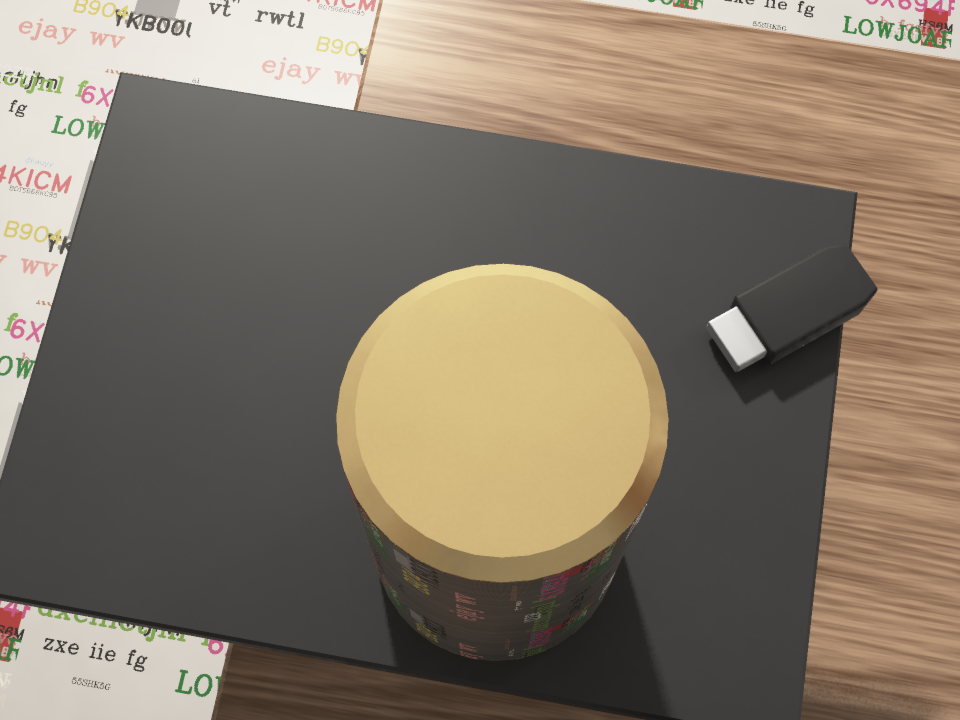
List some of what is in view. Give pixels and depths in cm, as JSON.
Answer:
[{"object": "can", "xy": [500, 454], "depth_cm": 28.8}]

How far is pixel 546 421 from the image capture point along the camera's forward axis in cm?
29.0

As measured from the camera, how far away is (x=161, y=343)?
425 millimetres

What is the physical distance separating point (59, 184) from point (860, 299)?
3.453ft

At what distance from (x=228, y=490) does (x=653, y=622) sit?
12.2 cm

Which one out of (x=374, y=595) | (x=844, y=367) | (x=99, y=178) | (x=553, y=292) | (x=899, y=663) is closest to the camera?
(x=553, y=292)

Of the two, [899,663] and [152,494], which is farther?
[899,663]

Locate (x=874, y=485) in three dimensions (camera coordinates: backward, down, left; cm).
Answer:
(-54.7, 4.6, -14.6)

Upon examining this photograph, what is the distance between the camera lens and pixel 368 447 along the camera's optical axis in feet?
0.946

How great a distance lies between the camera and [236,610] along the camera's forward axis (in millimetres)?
400

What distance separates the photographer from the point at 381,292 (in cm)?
43.0

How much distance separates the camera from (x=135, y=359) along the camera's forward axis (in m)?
0.423

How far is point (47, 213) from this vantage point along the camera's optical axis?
1.331 metres

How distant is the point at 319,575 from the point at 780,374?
141 mm

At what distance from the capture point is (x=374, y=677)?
0.524 metres

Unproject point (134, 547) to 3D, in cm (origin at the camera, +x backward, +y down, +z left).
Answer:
(-40.6, 5.1, 9.5)

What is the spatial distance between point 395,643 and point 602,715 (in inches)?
5.81
